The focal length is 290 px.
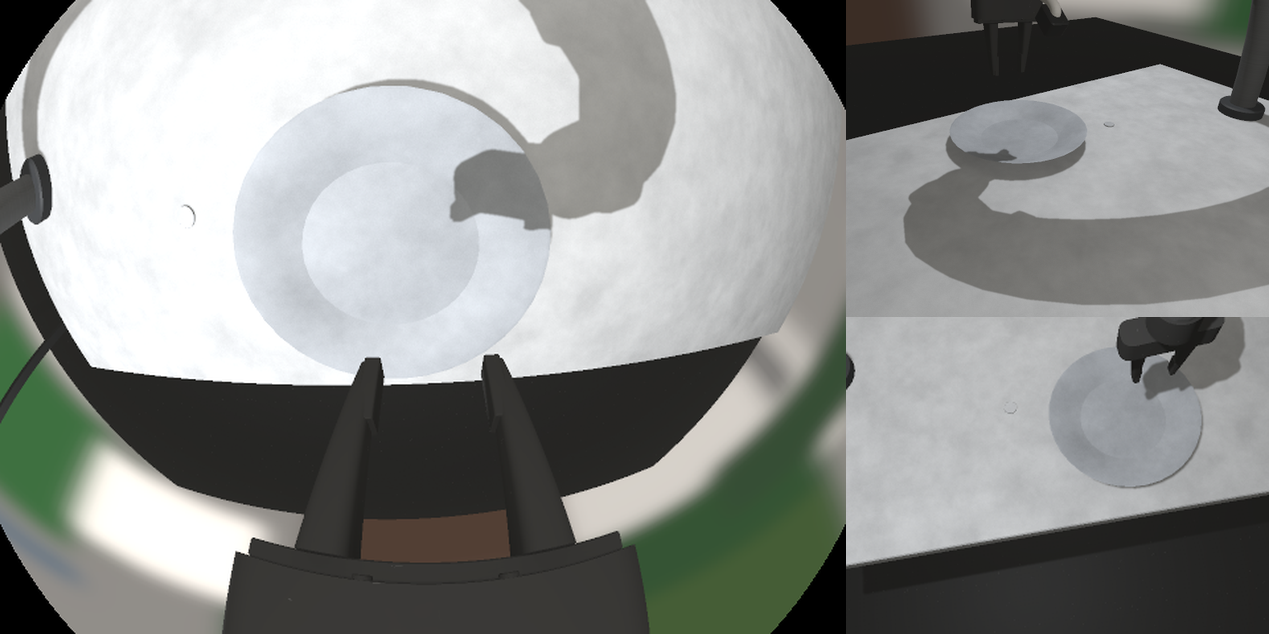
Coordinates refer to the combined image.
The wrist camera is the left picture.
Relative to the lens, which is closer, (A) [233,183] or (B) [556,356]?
(A) [233,183]

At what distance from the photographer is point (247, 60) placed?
0.12m

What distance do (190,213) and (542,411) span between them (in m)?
2.29

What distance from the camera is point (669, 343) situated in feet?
1.00

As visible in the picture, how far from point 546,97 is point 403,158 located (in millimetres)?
110

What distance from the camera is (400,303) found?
239 mm

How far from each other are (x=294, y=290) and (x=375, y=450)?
230.3 centimetres

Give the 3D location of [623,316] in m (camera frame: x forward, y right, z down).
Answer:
(0.268, 0.218, -0.001)

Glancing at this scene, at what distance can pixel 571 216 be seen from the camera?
7.95 inches

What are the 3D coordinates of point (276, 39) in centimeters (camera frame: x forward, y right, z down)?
(11.1, -9.6, -18.2)

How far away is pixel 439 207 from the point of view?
193 mm

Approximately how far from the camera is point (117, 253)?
0.18 metres

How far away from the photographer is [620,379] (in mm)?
1887

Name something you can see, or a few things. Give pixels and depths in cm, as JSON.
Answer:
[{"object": "coin", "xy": [185, 216], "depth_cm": 17.5}, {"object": "plate", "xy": [392, 232], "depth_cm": 20.1}]

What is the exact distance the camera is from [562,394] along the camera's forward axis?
191.0 cm

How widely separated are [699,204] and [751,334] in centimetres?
45.3

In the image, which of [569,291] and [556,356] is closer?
[569,291]

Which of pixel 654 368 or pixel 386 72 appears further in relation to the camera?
pixel 654 368
